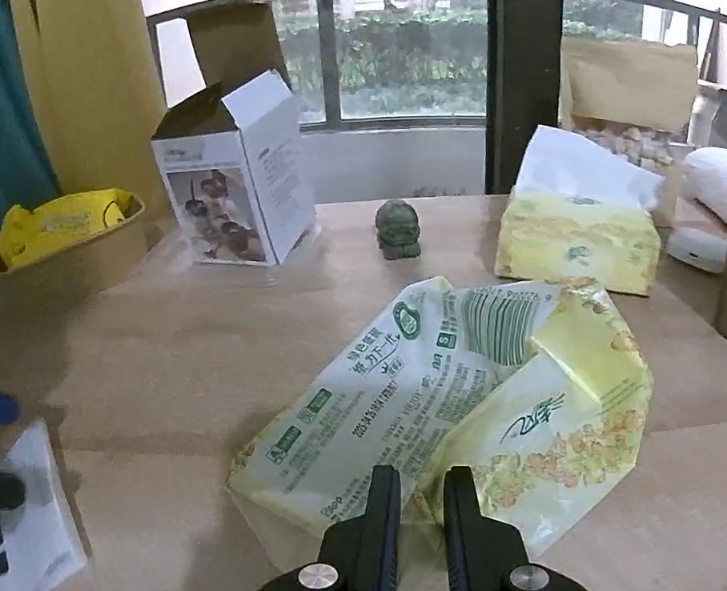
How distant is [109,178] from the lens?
0.503 meters

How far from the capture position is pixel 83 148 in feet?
1.563

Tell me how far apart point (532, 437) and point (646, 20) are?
2.289 metres

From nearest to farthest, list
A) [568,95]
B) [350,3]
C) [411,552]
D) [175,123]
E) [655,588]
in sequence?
[411,552]
[655,588]
[175,123]
[568,95]
[350,3]

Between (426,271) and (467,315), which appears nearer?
(467,315)

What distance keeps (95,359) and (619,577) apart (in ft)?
1.159

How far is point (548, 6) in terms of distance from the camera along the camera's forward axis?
1.416 feet

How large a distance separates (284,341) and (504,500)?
0.222 meters

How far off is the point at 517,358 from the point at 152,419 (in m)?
0.223

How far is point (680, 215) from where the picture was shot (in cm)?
44.1

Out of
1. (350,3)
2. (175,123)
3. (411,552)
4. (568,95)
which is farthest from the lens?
(350,3)

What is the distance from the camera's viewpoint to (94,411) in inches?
10.93

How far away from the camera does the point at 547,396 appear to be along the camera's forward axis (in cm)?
12.6

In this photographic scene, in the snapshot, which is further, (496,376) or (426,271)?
(426,271)

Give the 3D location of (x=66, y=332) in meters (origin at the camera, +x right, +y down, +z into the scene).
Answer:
(-0.254, 0.023, 0.364)

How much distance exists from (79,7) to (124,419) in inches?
16.45

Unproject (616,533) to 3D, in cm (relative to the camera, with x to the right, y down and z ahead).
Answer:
(10.7, 10.0, 17.2)

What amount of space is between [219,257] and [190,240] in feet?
0.106

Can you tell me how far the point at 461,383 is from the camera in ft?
0.444

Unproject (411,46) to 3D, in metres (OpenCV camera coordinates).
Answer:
(0.168, -1.013, 1.808)

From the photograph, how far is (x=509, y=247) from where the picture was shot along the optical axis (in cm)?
34.3

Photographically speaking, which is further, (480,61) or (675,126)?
(480,61)

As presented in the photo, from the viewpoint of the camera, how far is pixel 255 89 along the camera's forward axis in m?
0.361
